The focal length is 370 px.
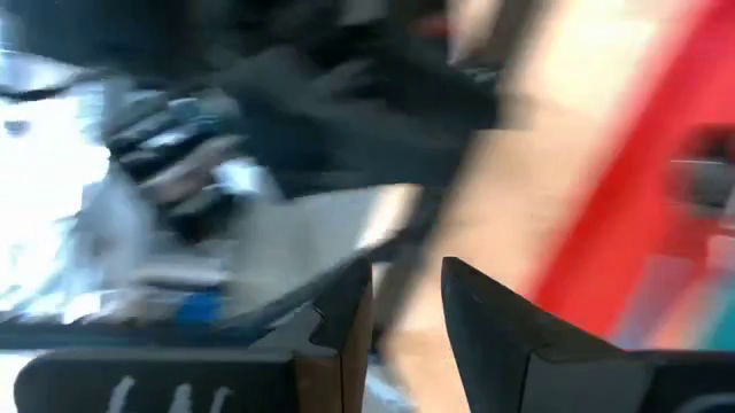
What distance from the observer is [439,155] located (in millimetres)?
128

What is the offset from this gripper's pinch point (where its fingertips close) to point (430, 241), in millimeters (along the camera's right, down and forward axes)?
(78, 28, 428)

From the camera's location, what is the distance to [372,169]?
14.5 centimetres

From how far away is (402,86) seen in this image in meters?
0.161

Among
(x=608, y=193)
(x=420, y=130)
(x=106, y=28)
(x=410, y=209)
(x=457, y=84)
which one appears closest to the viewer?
(x=420, y=130)

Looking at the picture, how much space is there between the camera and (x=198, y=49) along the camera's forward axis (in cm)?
19.3

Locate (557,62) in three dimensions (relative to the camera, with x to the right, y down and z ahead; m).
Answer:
(0.203, -0.158, 0.397)

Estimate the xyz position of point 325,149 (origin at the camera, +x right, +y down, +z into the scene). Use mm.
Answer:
(-17, -24, 148)

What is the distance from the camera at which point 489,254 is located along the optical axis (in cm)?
44.2

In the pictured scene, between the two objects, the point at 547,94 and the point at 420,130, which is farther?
the point at 547,94

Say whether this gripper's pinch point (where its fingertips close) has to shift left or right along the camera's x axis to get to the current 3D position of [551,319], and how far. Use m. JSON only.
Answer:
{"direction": "right", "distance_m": 0.023}

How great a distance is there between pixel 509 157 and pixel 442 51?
306mm

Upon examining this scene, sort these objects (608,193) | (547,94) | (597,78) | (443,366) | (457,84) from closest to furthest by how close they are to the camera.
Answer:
(457,84), (608,193), (597,78), (547,94), (443,366)

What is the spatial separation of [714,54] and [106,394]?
38.4 cm

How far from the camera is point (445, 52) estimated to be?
0.533ft

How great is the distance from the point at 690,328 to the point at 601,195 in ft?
0.369

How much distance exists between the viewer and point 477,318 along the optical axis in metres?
0.077

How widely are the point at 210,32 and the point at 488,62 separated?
0.383m

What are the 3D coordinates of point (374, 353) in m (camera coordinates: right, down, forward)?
(0.010, 0.241, 0.618)

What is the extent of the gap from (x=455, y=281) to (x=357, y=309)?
0.095 ft

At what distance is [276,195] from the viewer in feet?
0.552

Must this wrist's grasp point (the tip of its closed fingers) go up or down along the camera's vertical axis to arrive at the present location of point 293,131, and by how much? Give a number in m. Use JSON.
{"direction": "up", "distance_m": 0.049}

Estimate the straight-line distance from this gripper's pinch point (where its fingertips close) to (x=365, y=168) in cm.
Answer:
5.3

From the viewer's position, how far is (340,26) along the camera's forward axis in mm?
165

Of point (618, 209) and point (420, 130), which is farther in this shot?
point (618, 209)

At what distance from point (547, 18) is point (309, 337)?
0.481 metres

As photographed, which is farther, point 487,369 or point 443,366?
point 443,366
